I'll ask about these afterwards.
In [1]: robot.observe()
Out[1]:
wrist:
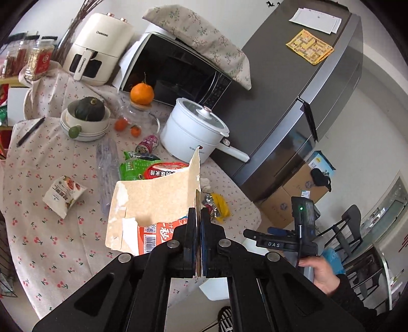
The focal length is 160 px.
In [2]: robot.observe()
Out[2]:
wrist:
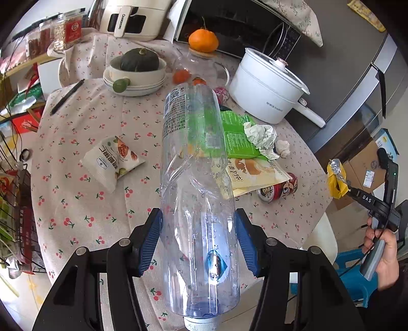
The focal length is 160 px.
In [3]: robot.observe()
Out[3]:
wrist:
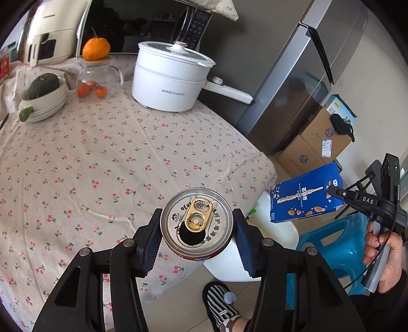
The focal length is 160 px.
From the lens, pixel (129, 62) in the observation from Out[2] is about 27 cm away.
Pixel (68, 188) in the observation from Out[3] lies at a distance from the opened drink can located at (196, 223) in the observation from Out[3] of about 25 cm.
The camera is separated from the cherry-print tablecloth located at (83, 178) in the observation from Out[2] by 19 cm.
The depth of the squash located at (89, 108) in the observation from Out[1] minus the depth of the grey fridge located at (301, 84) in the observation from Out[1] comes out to -23 cm.
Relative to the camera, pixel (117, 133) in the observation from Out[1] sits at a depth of 48 cm.
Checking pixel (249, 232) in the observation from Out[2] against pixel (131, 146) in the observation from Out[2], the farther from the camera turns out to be pixel (131, 146) in the observation from Out[2].
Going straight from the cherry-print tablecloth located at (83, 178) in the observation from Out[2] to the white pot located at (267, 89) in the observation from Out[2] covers 46 cm.
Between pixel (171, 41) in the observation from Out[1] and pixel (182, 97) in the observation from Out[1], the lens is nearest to pixel (171, 41) in the observation from Out[1].
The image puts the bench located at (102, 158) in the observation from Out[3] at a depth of 26 cm.
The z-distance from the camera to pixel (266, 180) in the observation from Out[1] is 103 cm.
